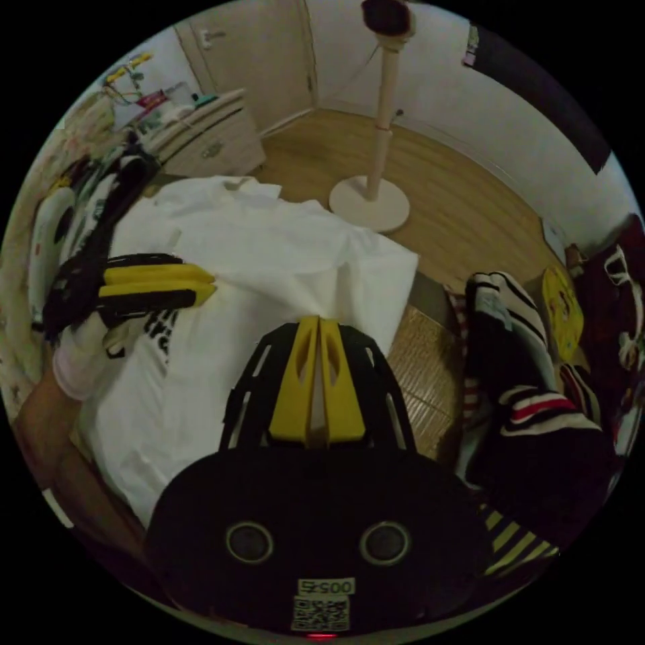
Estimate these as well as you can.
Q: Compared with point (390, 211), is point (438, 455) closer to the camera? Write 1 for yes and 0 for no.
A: 1
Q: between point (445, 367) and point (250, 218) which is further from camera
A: point (250, 218)
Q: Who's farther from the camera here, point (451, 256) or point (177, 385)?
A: point (451, 256)
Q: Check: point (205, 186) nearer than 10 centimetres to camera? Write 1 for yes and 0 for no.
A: 0
